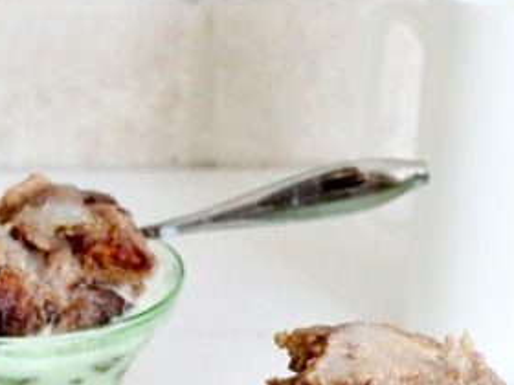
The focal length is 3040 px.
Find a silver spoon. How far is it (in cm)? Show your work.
Pixel: (303, 198)
Endpoints: (145, 231), (424, 169)
Size in the image = √((424 − 145)² + (231 − 169)²) = 286 px
Physical size ≈ 9.4 cm
Depth = focal length × physical size ÷ size in the image = 3040 × 9.4 ÷ 286 = 99.9 cm
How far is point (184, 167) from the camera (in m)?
1.234
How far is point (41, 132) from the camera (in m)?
1.222
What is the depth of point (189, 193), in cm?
120.1
